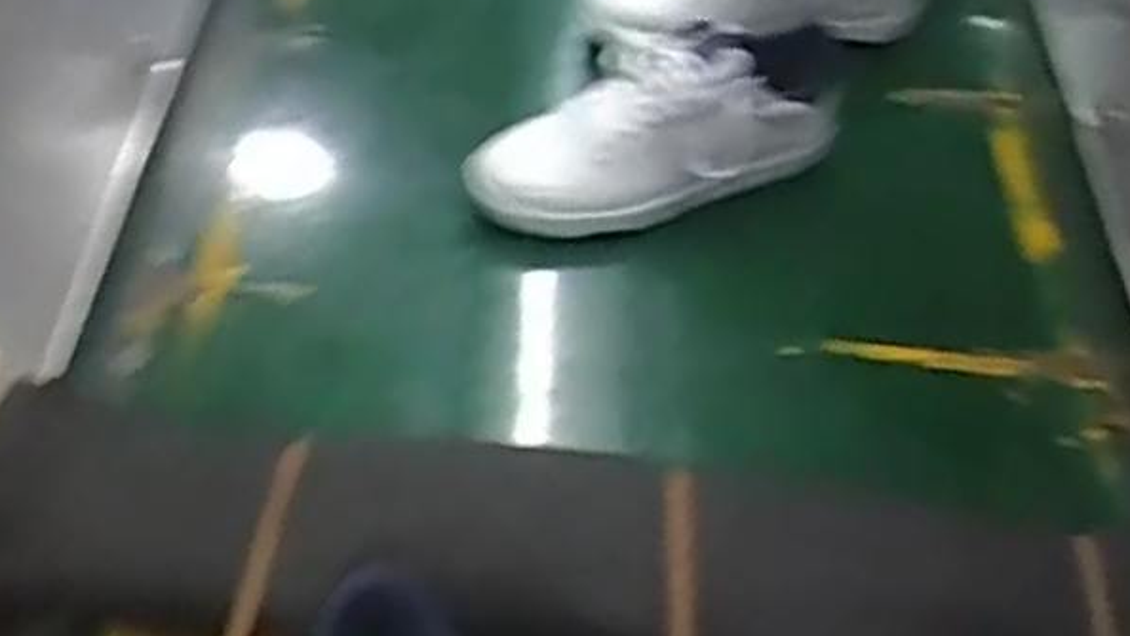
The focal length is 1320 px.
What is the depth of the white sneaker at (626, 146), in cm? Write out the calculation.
Opposite edges: (468, 195), (836, 61)
Real size across the line of sight ≈ 30.9 cm
Apparent size = √((836 - 468)² + (195 - 61)²) = 392 px
Distance = focal length × real size / apparent size = 1320 × 30.9 / 392 = 104.1 cm
